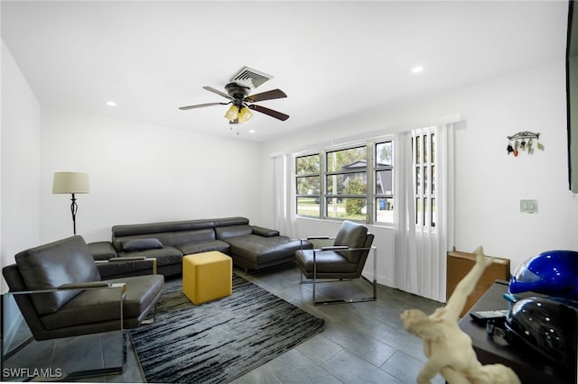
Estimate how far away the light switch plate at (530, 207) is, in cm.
226.2
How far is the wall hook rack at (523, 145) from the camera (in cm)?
229.5
